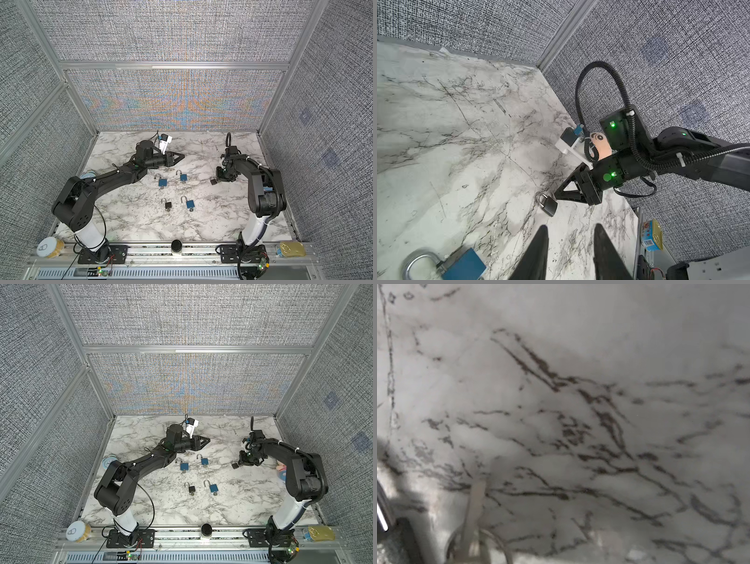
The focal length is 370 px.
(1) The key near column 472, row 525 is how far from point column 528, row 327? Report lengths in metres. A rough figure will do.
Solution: 0.05
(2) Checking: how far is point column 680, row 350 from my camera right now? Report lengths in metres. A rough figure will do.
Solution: 0.09
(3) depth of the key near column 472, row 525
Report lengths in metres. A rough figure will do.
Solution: 0.10
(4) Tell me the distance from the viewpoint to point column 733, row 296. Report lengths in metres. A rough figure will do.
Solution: 0.09
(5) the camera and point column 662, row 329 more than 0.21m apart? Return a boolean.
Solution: false
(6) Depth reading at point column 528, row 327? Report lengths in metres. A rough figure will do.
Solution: 0.09
